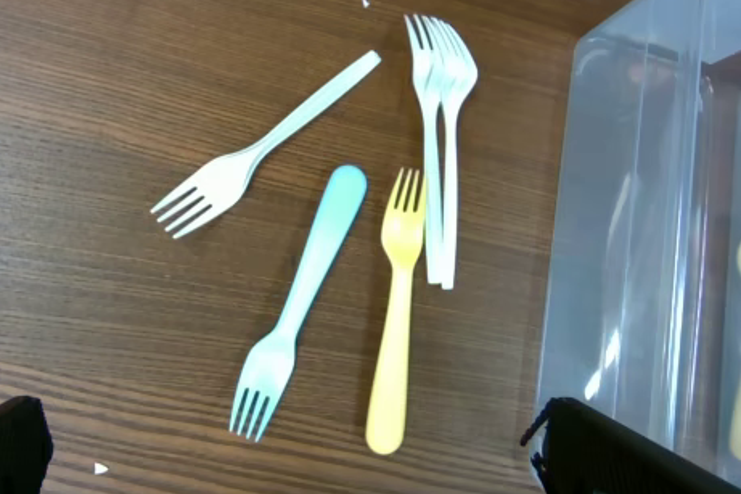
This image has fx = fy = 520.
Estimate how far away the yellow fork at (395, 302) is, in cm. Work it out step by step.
Real size ≈ 16.3 cm
Edges: (381, 454), (408, 169)
Apparent size = √((408 - 381)² + (454 - 169)²) = 286 px
Depth = focal length · real size / apparent size = 520 · 16.3 / 286 = 29.6 cm
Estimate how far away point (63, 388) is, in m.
0.262
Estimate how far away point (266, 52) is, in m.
0.304
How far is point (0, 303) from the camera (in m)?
0.260
